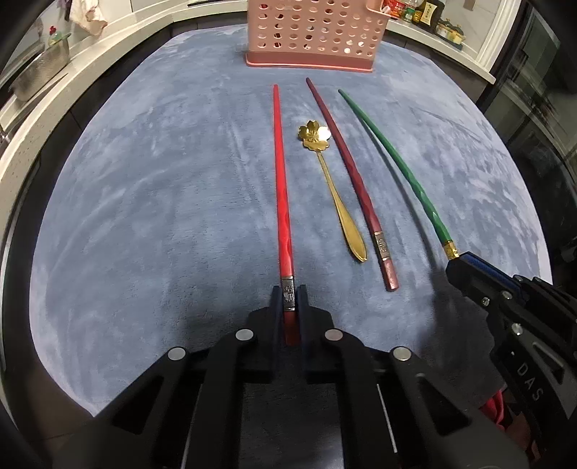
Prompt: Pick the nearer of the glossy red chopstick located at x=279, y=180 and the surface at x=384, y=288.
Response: The surface at x=384, y=288, I think.

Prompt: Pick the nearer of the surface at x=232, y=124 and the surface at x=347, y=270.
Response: The surface at x=347, y=270, I think.

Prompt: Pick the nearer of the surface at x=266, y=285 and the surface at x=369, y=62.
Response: The surface at x=266, y=285, I think.

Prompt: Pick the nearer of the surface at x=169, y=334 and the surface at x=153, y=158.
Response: The surface at x=169, y=334, I think.

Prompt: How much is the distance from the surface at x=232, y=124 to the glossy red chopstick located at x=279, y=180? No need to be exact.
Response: Estimated: 0.08 m.

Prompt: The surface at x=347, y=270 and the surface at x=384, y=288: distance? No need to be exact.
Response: 0.03 m or so.

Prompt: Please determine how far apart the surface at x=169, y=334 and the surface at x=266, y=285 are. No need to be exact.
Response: Around 0.07 m.

